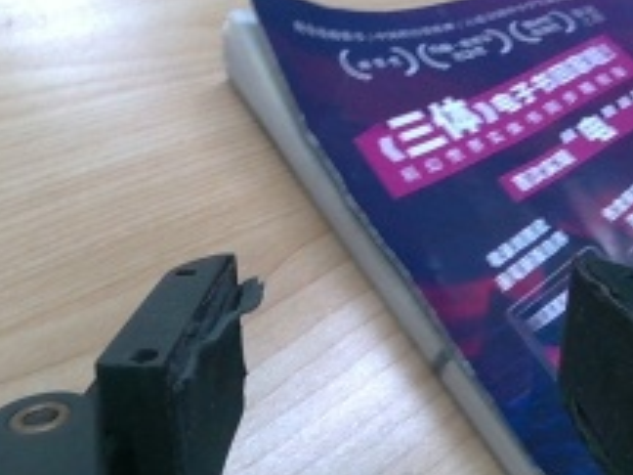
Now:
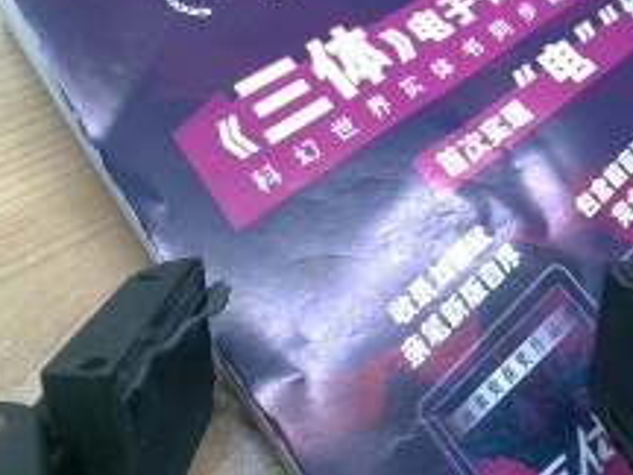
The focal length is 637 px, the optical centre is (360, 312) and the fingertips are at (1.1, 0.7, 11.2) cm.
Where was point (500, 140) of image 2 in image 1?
[552, 172]
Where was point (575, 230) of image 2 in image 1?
[602, 227]
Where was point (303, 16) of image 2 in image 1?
[425, 88]
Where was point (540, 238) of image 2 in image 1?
[579, 230]
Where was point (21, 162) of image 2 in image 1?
[246, 167]
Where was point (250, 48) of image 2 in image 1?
[395, 101]
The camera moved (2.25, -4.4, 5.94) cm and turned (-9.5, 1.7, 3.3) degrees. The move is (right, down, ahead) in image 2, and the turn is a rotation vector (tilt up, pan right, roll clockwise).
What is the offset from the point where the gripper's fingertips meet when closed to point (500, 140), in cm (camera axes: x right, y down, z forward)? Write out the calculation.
Match in image 1: (552, 172)
Lens distortion: small
Corrected for the turn = (552, 172) rotated by (9.5, -1.7, -3.3) degrees = (529, 47)
Shift in y = 47 - 140 = -93 px
Pixels from centre = 47 - 312 = -265 px
Depth = (focal length · move down - pixels from centre · move ahead) / shift = (637 · (-4.4) - (-265) · 5.94) / (-93) = (-2802.8 - (-1574.1)) / (-93) = -1228.7 / (-93) = 13.2 cm
Right of the camera = (x - centre x) · depth / focal length = (500 - 360) · 13.2 / 637 = 2.9 cm
Down from the camera = (y - centre y) · depth / focal length = (140 - 312) · 13.2 / 637 = -3.6 cm
Offset = (right, down, depth) - fingertips = (2.9, -3.6, 13.2) - (1.1, 0.7, 11.2) = (1.8, -4.3, 2.0) cm
If I closed now, would that point be between the fingertips? no
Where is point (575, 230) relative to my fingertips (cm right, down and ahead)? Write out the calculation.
Match in image 1: (602, 227)
Lens distortion: small
Corrected for the turn = (602, 227) rotated by (9.5, -1.7, -3.3) degrees = (581, 104)
Shift in y = 104 - 230 = -126 px
Pixels from centre = 104 - 312 = -208 px
Depth = (focal length · move down - pixels from centre · move ahead) / shift = (637 · (-4.4) - (-208) · 5.94) / (-126) = (-2802.8 - (-1235.52)) / (-126) = -1567.28 / (-126) = 12.4 cm
Right of the camera = (x - centre x) · depth / focal length = (575 - 360) · 12.4 / 637 = 4.2 cm
Down from the camera = (y - centre y) · depth / focal length = (230 - 312) · 12.4 / 637 = -1.6 cm
Offset = (right, down, depth) - fingertips = (4.2, -1.6, 12.4) - (1.1, 0.7, 11.2) = (3.1, -2.3, 1.2) cm
If I closed now, would that point be between the fingertips? no
